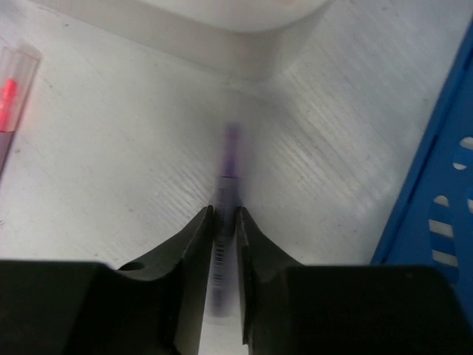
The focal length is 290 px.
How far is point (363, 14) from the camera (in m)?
0.126
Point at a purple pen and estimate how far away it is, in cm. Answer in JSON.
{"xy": [230, 148], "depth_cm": 14.0}
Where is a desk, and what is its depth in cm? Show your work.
Position in the image: (111, 155)
Edge pixels: (16, 134), (422, 134)
Apparent span = 422 - 16 = 406 px
Actual span ≈ 20.1 cm
Depth = focal length · actual span / apparent span = 290 · 20.1 / 406 = 14.4 cm
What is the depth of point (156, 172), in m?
0.147
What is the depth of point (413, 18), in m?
0.125
